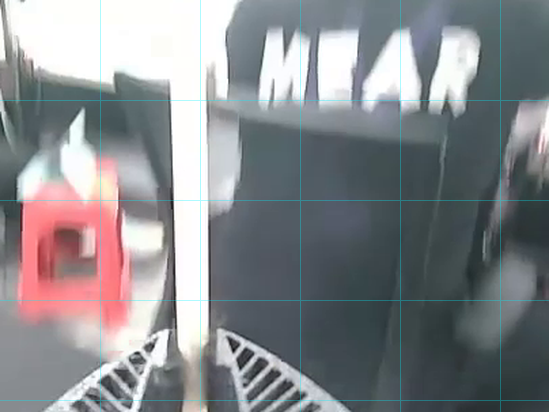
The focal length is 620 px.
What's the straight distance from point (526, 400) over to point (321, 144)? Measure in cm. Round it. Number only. 78
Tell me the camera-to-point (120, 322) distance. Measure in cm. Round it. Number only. 163
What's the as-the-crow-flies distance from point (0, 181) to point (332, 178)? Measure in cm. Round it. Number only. 126
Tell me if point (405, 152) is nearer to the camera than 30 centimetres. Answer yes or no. No.
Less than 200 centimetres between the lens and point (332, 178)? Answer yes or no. Yes.
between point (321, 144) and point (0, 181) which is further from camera point (0, 181)
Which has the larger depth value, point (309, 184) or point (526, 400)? point (526, 400)
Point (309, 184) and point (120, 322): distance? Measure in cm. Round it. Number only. 105
